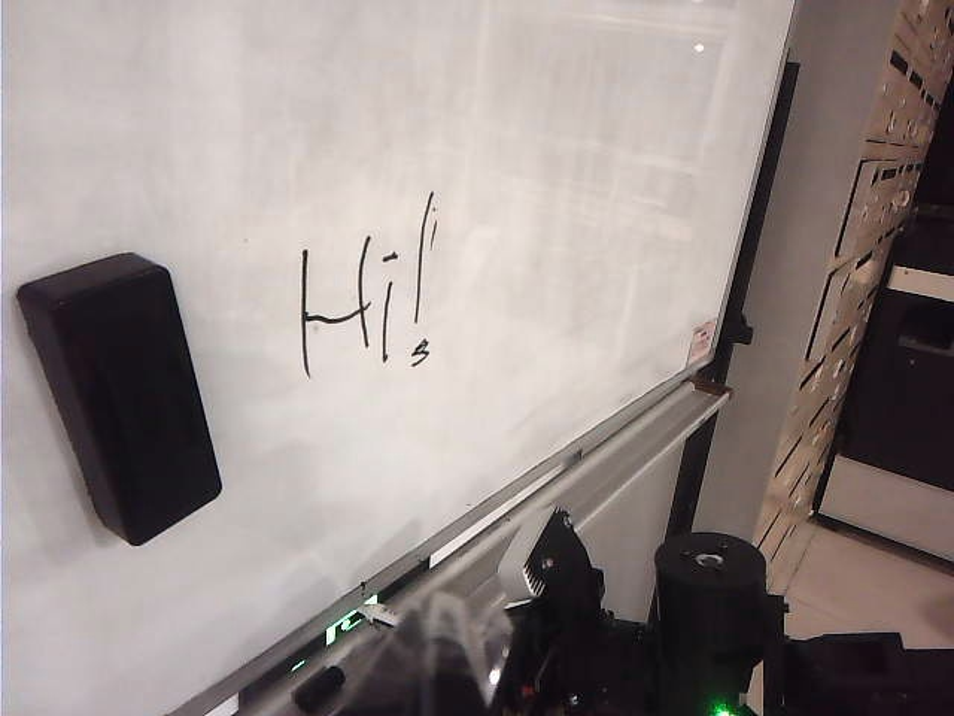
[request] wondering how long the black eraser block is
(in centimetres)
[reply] Roughly 12.7 centimetres.
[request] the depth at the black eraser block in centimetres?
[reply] Roughly 27.9 centimetres.
